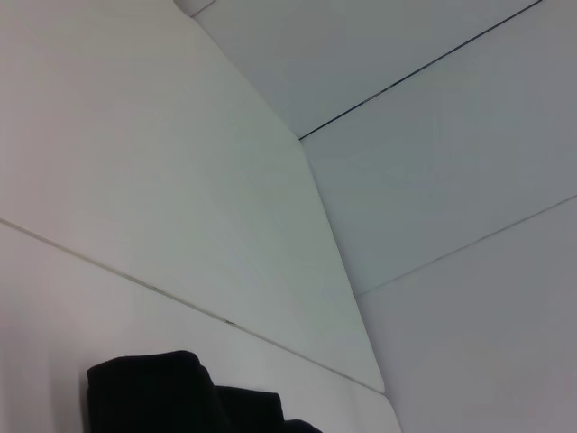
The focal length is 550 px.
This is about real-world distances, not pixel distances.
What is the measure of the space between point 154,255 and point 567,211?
0.677 m

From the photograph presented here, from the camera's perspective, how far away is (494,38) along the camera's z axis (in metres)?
1.030

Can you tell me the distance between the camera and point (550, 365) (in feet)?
2.641

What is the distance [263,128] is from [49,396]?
0.729 metres

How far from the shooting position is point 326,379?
699mm

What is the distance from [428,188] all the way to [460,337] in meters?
0.272

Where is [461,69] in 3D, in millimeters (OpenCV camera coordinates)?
(337, -283, 1044)

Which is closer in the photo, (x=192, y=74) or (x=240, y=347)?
(x=240, y=347)

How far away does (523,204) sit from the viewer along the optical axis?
902 millimetres

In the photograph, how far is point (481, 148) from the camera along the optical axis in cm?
97.3

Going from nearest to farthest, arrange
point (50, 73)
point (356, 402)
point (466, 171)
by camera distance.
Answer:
1. point (50, 73)
2. point (356, 402)
3. point (466, 171)

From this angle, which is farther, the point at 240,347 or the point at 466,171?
the point at 466,171

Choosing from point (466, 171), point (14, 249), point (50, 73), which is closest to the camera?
point (14, 249)

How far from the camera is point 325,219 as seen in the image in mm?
1076

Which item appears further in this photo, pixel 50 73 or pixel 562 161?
pixel 562 161

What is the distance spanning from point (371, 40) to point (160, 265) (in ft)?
2.328

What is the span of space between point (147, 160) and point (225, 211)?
140 mm

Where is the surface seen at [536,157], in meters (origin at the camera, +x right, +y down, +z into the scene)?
(0.421, -0.103, 0.917)

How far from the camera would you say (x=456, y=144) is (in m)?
1.000

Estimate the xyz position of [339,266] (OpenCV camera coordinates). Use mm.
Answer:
(104, 86, 1002)

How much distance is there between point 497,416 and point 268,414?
48.4 cm

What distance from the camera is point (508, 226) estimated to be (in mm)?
902

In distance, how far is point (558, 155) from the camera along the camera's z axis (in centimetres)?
90.1
